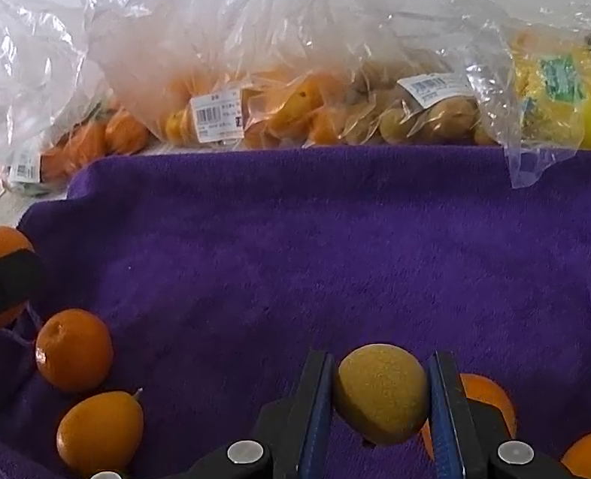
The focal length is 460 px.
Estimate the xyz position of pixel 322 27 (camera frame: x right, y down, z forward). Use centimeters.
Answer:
(1.2, -13.0, 26.2)

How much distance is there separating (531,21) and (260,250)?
18.9 centimetres

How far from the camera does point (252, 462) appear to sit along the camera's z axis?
7.5 centimetres

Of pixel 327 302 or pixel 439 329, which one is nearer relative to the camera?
pixel 439 329

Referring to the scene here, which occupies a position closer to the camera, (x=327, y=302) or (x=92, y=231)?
(x=327, y=302)

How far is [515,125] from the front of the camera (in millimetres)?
187

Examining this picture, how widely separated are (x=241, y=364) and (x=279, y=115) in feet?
0.578

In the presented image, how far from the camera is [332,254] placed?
236mm

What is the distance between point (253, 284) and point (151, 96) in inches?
7.27

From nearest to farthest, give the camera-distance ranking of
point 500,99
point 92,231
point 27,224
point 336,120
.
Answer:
point 500,99 → point 27,224 → point 92,231 → point 336,120

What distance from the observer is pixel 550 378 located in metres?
0.153

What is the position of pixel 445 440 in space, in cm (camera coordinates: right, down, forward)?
(2.8, 3.9, 8.0)

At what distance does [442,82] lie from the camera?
0.912 ft

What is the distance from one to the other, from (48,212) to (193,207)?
0.096m

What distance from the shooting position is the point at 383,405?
9.9cm

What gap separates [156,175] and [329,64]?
0.136 metres

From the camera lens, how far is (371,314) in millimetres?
202

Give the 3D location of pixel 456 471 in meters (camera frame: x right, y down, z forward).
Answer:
(0.026, 0.041, 0.069)

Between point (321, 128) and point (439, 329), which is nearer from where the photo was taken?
point (439, 329)

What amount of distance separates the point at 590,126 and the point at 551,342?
5.63 inches

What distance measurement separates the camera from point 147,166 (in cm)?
29.4

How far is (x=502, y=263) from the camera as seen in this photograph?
0.668 ft

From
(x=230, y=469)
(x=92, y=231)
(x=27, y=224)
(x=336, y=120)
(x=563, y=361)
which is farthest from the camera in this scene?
(x=336, y=120)
